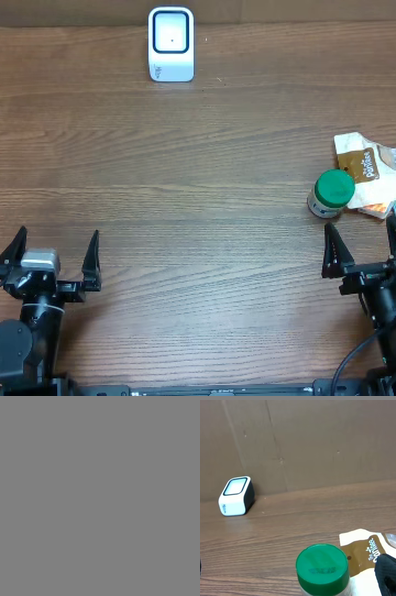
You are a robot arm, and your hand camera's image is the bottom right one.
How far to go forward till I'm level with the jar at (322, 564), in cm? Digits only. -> 9
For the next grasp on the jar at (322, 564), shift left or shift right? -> right
